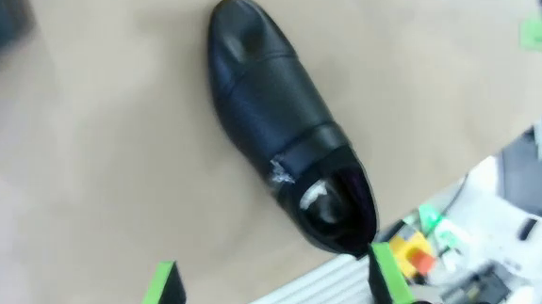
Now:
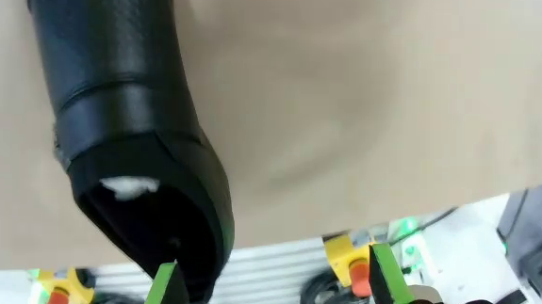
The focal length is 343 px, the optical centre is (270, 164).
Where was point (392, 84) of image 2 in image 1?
[409, 106]
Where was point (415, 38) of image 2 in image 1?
[413, 76]
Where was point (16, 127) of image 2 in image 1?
[180, 198]
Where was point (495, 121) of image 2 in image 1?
[469, 108]
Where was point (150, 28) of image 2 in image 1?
[312, 98]
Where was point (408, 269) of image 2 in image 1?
[447, 248]
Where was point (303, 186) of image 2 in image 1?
[378, 187]
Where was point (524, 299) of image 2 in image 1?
[538, 220]
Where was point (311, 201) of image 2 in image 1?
[385, 196]
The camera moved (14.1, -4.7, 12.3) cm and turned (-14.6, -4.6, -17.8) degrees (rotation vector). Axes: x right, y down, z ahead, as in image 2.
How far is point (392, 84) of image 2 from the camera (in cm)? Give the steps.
Match in image 1: (409, 106)
Lens distortion: too large to triangulate
Depth ≈ 23.0 cm
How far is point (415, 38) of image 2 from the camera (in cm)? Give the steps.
Match in image 1: (413, 76)
Lens distortion: too large to triangulate
Depth ≈ 21.0 cm
